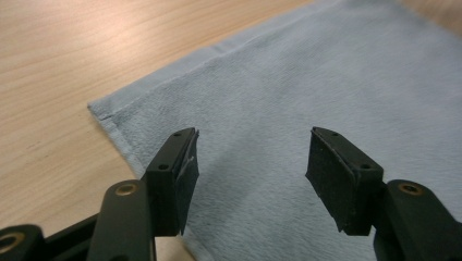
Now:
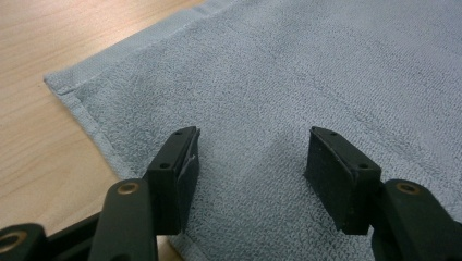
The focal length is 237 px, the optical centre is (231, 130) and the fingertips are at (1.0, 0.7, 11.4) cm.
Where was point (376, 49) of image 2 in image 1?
[363, 95]
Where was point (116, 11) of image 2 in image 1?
[143, 47]
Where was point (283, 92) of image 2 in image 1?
[285, 130]
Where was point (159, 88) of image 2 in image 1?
[182, 119]
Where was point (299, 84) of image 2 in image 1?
[298, 123]
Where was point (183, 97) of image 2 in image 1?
[202, 127]
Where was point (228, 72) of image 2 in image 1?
[240, 108]
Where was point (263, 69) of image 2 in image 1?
[269, 108]
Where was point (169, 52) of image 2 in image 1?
[190, 87]
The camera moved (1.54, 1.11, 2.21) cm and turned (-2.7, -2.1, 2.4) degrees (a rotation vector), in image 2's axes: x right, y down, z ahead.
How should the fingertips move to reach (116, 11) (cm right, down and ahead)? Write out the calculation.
Match in image 1: (143, 47)
Lens distortion: small
With the camera's turn undone = (143, 47) rotated by (2.7, 2.1, -2.4) degrees = (148, 39)
Disparity in x = 148 − 116 = 32 px
Pixels from centre = 148 − 231 = -83 px
Depth = (focal length × move right − pixels from centre × move ahead) / disparity = (237 × 1.54 − (-83) × 2.21) / 32 = (364.98 − (-183.43)) / 32 = 548.41 / 32 = 17.1 cm
Right of the camera ≈ -8.4 cm
Down from the camera ≈ -8.7 cm
From the fingertips = (right, down, depth) − fingertips = (-8.4, -8.7, 17.1) − (1.0, 0.7, 11.4) = (-9.4, -9.4, 5.7) cm
Between the fingers? no
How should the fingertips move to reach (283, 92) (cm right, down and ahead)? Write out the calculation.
Match in image 1: (285, 130)
Lens distortion: small
With the camera's turn undone = (285, 130) rotated by (2.7, 2.1, -2.4) degrees = (294, 116)
Disparity in y = 116 − 92 = 24 px
Pixels from centre = 116 − 130 = -14 px
Depth = (focal length × move down − pixels from centre × move ahead) / disparity = (237 × 1.11 − (-14) × 2.21) / 24 = (263.07 − (-30.94)) / 24 = 294.01 / 24 = 12.3 cm
Right of the camera = (x − centre x) × depth / focal length = (283 − 231) × 12.3 / 237 = 2.7 cm
Down from the camera = (y − centre y) × depth / focal length = (92 − 130) × 12.3 / 237 = -2.0 cm
From the fingertips = (right, down, depth) − fingertips = (2.7, -2.0, 12.3) − (1.0, 0.7, 11.4) = (1.7, -2.7, 0.9) cm
Between the fingers? no
